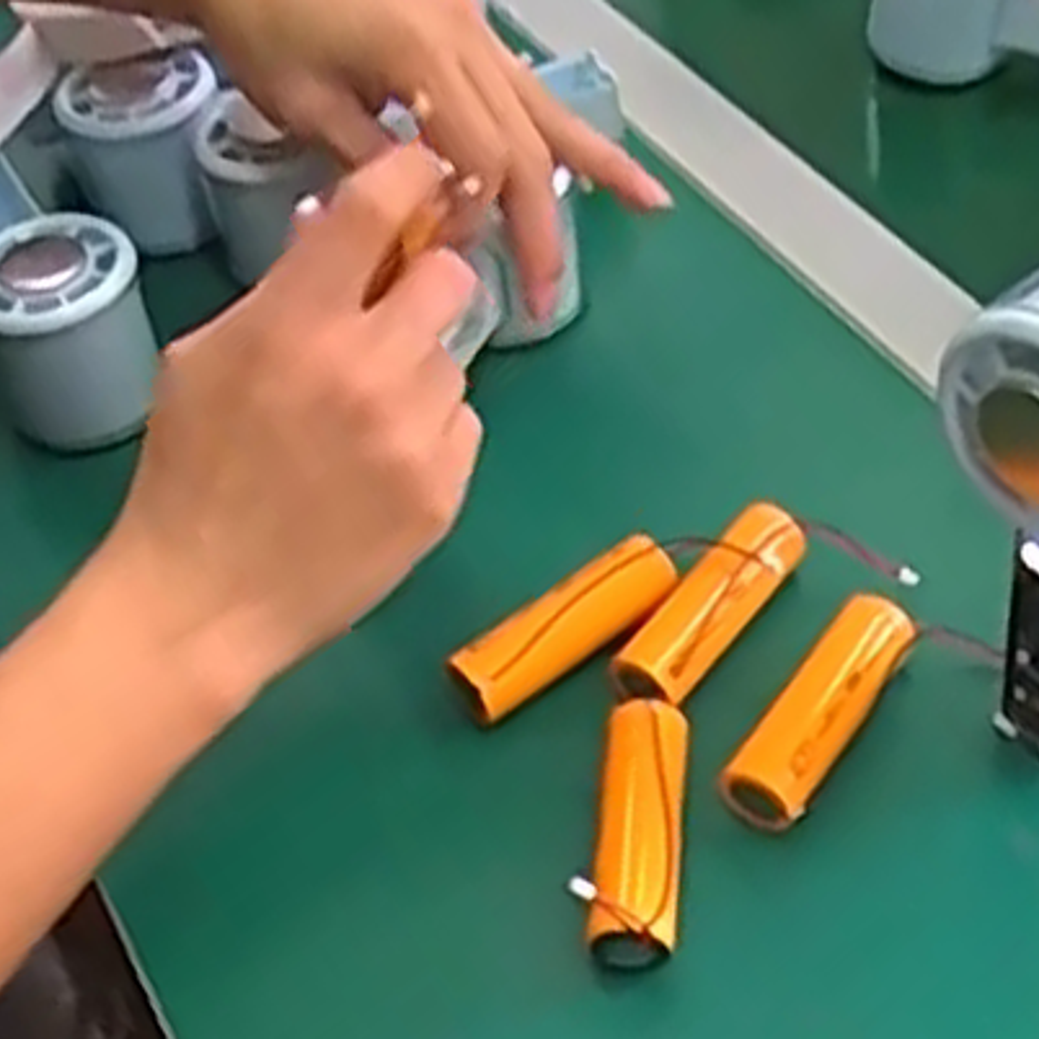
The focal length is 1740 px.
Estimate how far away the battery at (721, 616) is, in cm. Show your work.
Endpoints: (788, 511), (630, 697)
Actual span: about 6.9 cm
Apparent span = sqrt((788 - 630)^2 + (697 - 511)^2) = 244 px
Distance from the camera = focal length * actual span / apparent span = 1740 * 6.9 / 244 = 49.2 cm
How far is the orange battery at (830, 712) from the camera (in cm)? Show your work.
Endpoints: (892, 600), (744, 821)
Actual span: about 7.2 cm
Apparent span = sqrt((892 - 744)^2 + (821 - 600)^2) = 266 px
Distance from the camera = focal length * actual span / apparent span = 1740 * 7.2 / 266 = 47.1 cm
